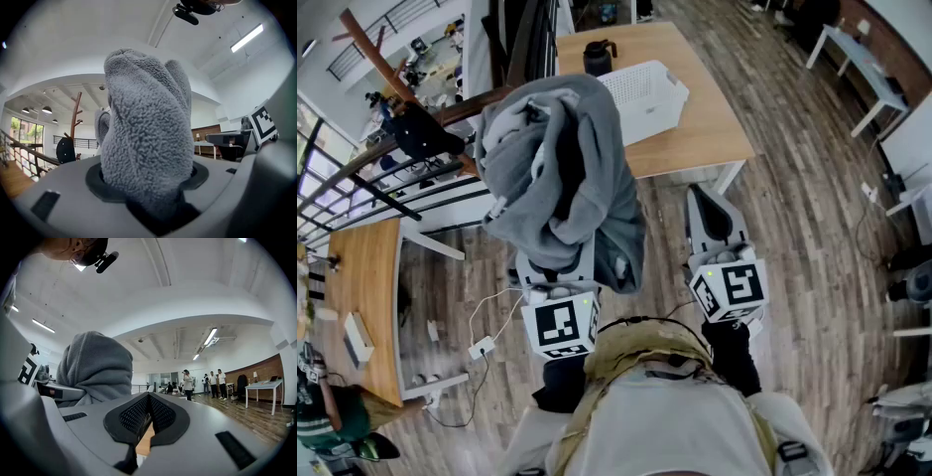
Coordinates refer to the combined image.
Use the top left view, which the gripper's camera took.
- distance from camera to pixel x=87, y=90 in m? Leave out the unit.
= 2.83
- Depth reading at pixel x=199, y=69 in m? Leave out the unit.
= 1.92
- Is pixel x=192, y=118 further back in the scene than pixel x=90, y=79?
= Yes.
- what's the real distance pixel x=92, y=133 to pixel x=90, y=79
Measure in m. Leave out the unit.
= 5.86
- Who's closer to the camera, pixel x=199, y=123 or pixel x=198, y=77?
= pixel x=198, y=77
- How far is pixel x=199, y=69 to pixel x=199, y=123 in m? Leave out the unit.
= 2.55
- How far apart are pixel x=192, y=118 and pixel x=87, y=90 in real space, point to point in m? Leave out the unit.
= 5.93
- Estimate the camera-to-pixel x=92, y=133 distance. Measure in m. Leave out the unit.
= 4.83
